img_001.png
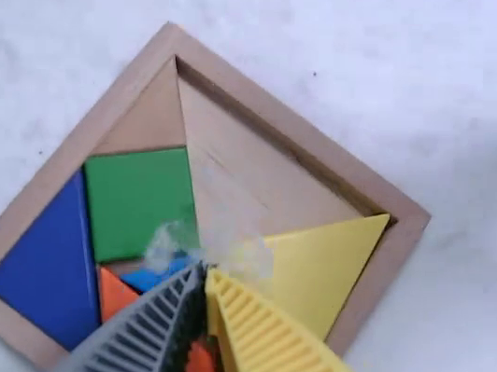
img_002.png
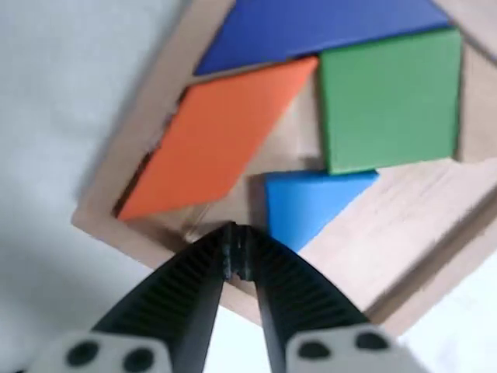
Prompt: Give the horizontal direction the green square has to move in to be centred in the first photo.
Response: right

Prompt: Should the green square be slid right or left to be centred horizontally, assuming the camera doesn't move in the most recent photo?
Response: left

